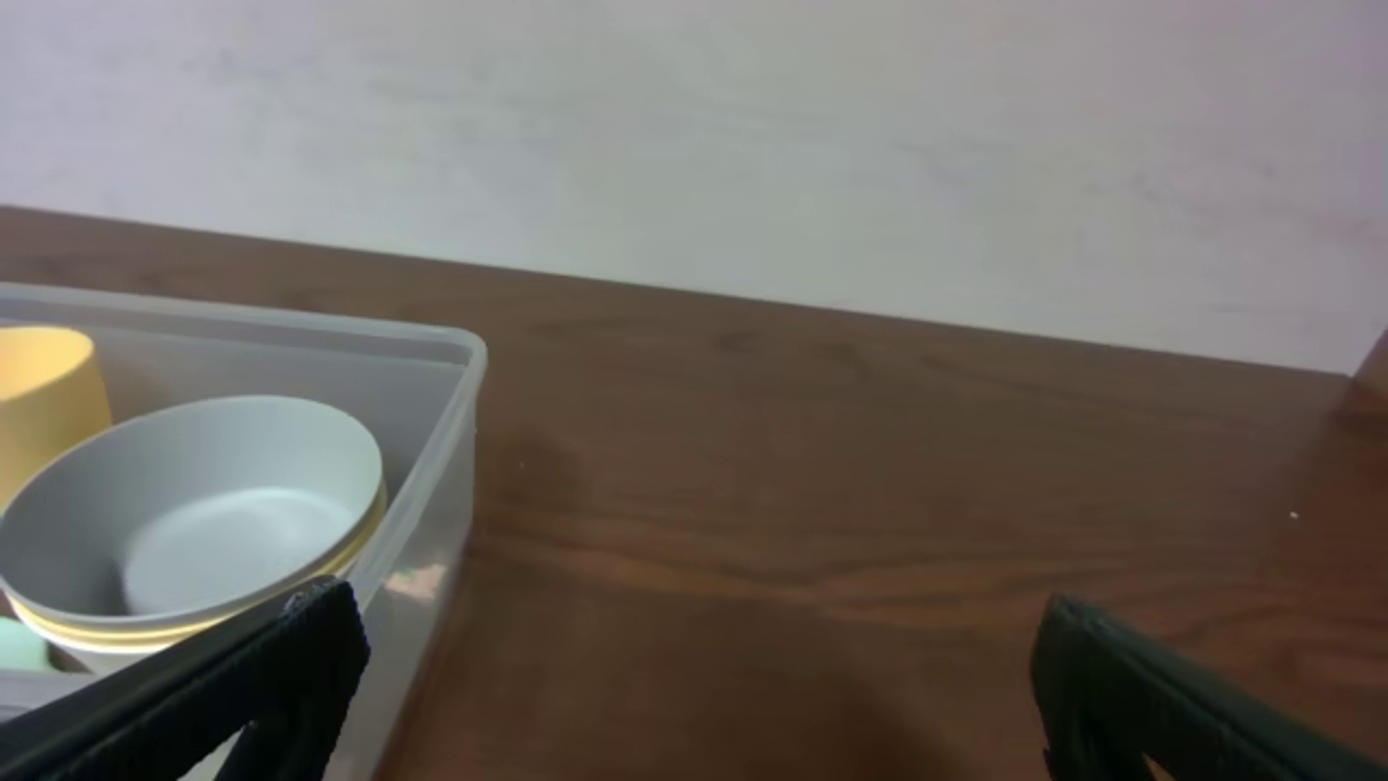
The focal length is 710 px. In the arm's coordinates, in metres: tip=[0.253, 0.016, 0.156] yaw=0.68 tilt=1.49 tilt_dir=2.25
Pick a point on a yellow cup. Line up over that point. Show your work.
Yellow cup: at (55, 411)
Spot straight below the gripper: below the picture
Error right in the picture: about -0.235 m
Error up in the picture: about 0.156 m
Picture right, in the arm's axes = (cos(yaw), sin(yaw)) = (cos(0.68), sin(0.68)) = (0.778, 0.629)
Picture up, in the arm's axes = (-sin(yaw), cos(yaw)) = (-0.629, 0.778)
Move = error right * picture right + error up * picture up = -0.235 * (0.778, 0.629) + 0.156 * (-0.629, 0.778) = (-0.281, -0.026) m
New position = tip + move = (0.253, 0.016) + (-0.281, -0.026) = (-0.028, -0.010) m
Length of the move = sqrt((-0.281)^2 + (-0.026)^2) = 0.282 m
Lined up to begin with (within 0.02 m)? 0.282 >= 0.02, so no
